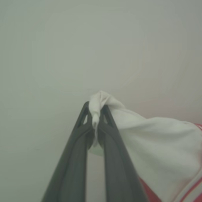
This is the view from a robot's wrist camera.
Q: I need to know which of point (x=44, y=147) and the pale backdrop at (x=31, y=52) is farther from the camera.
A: point (x=44, y=147)
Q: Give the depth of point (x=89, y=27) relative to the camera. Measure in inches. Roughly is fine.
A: 9
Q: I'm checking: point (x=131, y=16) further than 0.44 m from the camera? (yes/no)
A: no
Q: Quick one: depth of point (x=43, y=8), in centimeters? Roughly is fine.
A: 21
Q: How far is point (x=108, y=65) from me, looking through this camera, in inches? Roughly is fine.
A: 10
